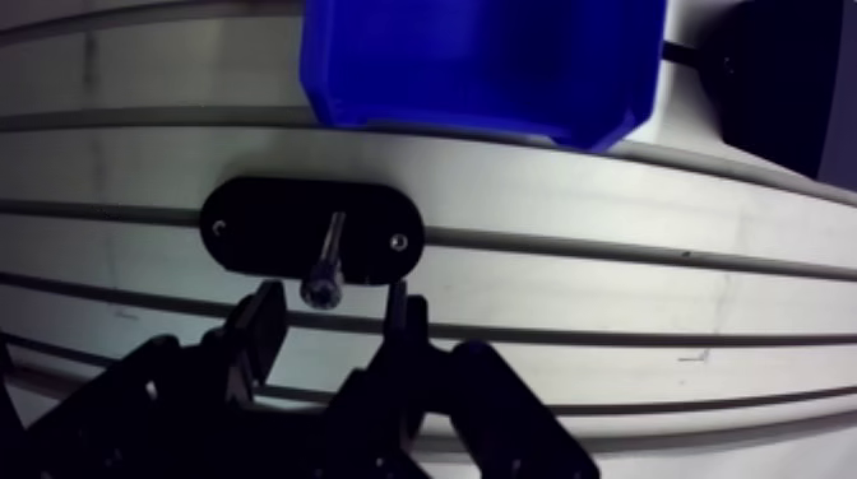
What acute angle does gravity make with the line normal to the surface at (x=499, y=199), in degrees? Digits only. 0
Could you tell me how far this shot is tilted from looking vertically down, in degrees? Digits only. 21
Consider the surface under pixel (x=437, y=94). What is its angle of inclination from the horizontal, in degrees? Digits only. 65
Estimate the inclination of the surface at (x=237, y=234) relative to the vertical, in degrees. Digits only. 86
